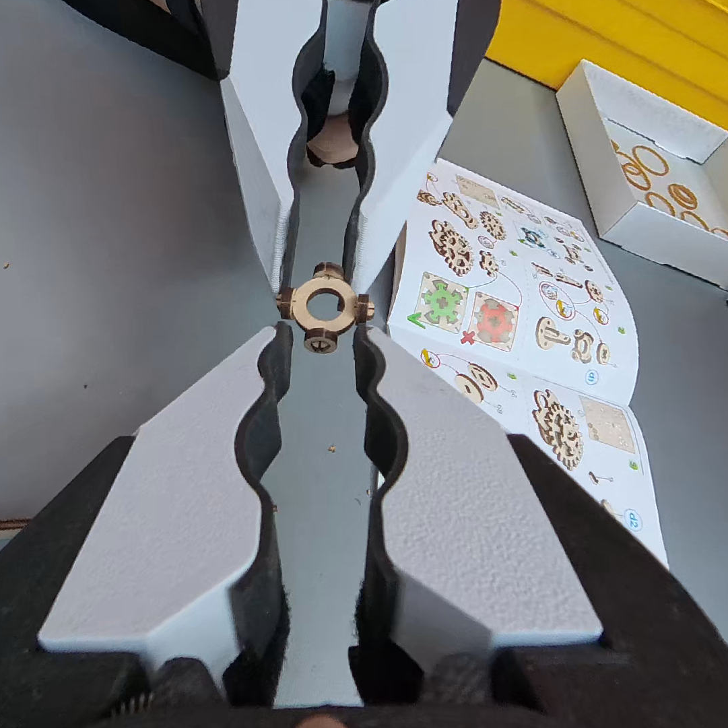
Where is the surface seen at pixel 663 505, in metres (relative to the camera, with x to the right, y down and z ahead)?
(0.141, 0.068, 0.267)

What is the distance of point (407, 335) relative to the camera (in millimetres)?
254

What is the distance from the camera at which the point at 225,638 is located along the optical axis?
0.07 m

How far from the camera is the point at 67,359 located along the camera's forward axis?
0.597ft

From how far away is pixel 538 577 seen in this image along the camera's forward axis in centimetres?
7.1

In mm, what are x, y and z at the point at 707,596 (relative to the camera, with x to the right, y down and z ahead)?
(150, 103, 248)

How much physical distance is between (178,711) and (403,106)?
0.16m

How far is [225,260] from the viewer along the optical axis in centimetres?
23.6

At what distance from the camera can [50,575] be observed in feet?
0.22

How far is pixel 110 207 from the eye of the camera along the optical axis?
225mm

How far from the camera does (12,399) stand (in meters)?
0.17

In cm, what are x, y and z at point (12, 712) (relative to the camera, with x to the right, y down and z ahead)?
(-3.7, 3.6, 5.4)

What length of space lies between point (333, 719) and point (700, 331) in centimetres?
39.0

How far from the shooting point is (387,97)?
0.529ft
